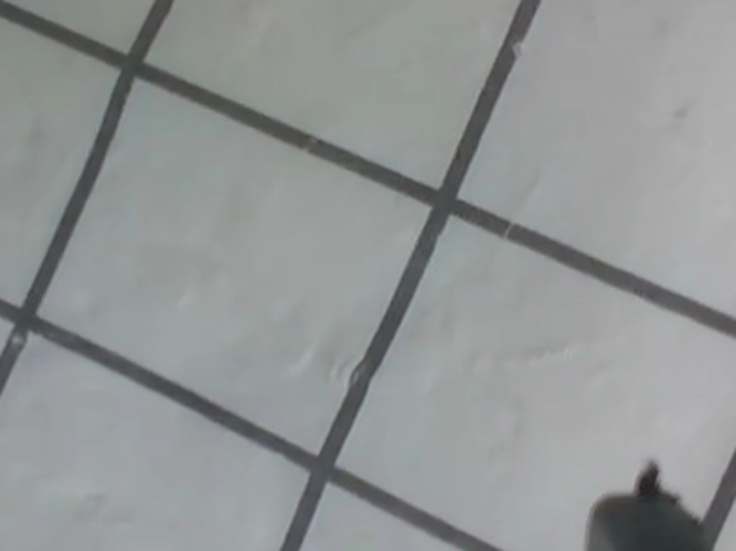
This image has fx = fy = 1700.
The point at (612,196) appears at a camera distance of 23 centimetres.
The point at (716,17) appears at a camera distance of 23 centimetres.
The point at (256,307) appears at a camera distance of 24 centimetres.
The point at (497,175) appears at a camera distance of 24 centimetres.
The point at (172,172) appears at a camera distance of 24 centimetres.
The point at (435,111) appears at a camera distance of 24 centimetres.
